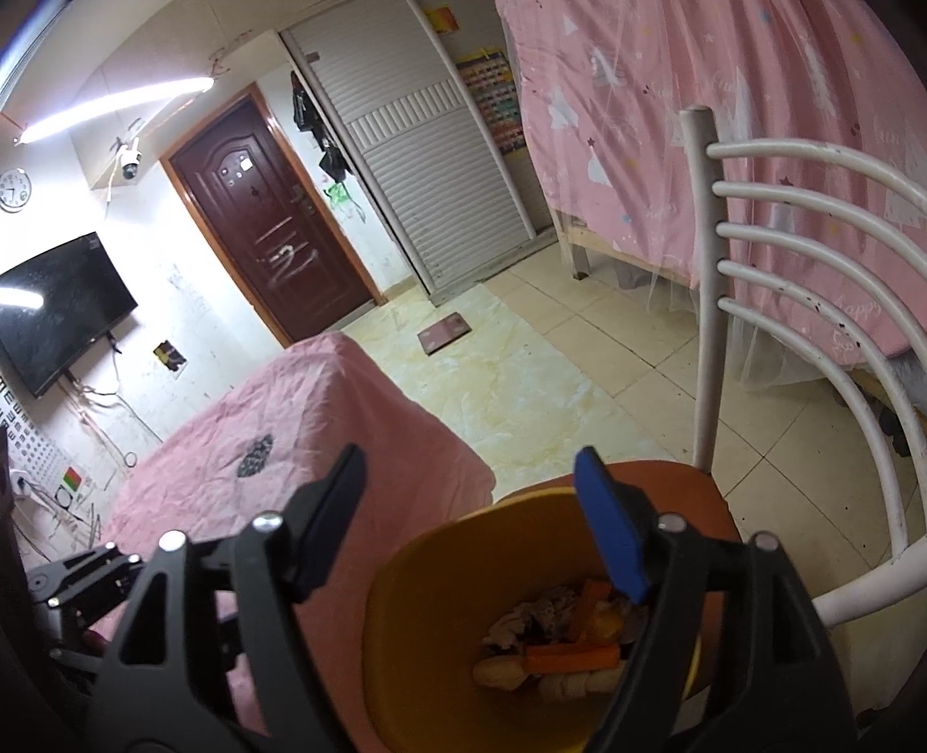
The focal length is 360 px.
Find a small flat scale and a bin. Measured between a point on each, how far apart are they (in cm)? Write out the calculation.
Small flat scale: pixel (444, 335), depth ≈ 184.9 cm
Bin: pixel (405, 579), depth ≈ 24.6 cm
Offset across the image ≈ 33.8 cm
Depth offset = 184.9 - 24.6 = 160.3 cm
Total distance = √(offset across the image² + depth offset²) = √(33.8² + 160.3²) = 163.8 cm
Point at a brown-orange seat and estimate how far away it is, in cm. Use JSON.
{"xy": [665, 481], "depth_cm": 41.0}
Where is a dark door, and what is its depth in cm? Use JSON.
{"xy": [261, 220], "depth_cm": 213.5}
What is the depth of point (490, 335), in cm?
167.0
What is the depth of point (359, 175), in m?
1.654
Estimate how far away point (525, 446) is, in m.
1.099
